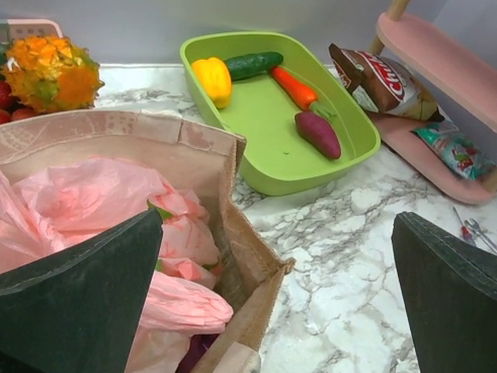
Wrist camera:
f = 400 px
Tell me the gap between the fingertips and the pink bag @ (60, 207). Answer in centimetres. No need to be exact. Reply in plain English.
About 17 cm straight-line.
